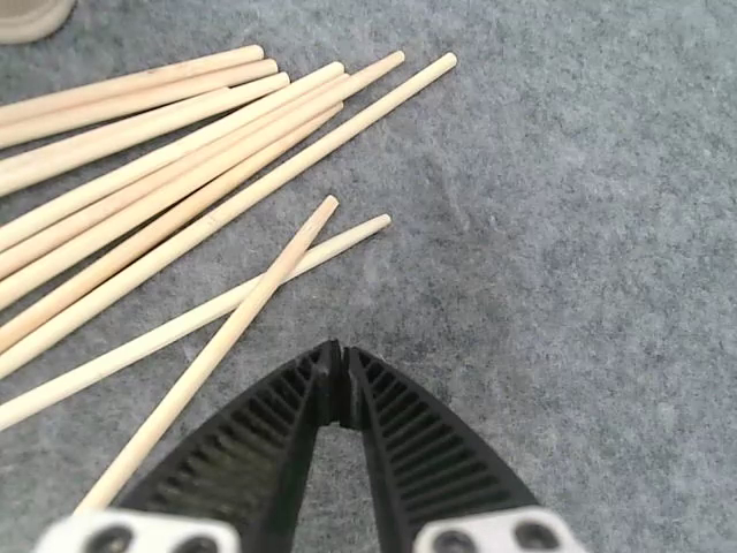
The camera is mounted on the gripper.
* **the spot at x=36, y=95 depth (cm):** 15.4
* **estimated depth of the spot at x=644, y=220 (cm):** 21.2
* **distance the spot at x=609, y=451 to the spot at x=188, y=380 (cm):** 14.0
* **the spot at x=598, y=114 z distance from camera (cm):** 22.1
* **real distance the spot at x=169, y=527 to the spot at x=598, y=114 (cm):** 21.9
